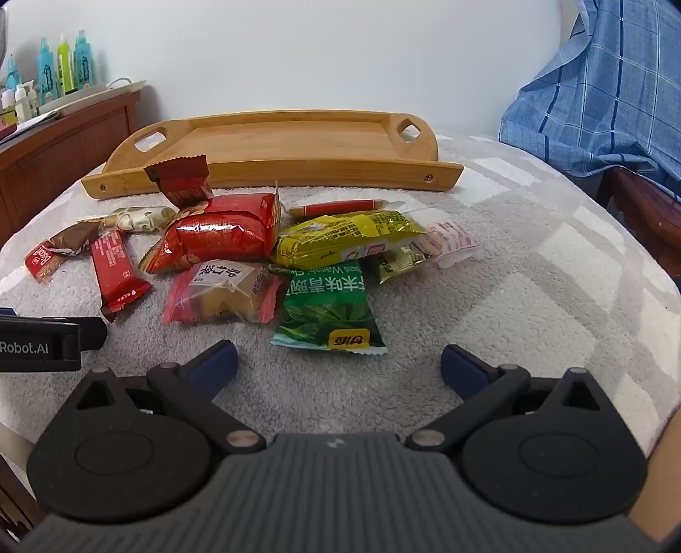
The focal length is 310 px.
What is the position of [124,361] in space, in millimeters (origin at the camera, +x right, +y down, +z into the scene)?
(-112, 48, 136)

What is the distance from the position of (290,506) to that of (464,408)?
1.80 inches

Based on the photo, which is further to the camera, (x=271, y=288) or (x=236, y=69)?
(x=236, y=69)

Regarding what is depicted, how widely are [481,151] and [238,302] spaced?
17.05 inches

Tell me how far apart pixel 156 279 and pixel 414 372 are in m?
0.16

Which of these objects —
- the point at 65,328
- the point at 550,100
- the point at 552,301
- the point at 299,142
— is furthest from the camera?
the point at 550,100

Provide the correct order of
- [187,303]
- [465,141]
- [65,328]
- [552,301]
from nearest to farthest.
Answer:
[65,328], [187,303], [552,301], [465,141]

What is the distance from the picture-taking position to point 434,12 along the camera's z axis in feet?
1.65

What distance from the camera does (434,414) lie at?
0.13m

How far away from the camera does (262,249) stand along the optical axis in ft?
0.56

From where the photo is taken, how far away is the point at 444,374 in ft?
0.46

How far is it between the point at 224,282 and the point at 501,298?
0.16m

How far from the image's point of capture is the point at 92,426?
0.05m

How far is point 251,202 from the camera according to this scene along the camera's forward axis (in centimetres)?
18.6

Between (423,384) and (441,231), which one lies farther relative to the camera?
(441,231)

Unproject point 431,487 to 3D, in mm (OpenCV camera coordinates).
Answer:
(16, 36, 42)

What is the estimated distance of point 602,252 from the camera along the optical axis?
22.5cm

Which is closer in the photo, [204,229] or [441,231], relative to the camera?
[204,229]

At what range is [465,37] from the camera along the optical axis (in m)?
0.53

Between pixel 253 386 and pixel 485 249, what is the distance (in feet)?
0.59

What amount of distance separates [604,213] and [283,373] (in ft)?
1.51

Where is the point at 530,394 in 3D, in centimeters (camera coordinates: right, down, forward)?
(5.5, 3.5, 7.3)

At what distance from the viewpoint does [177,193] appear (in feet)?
0.56
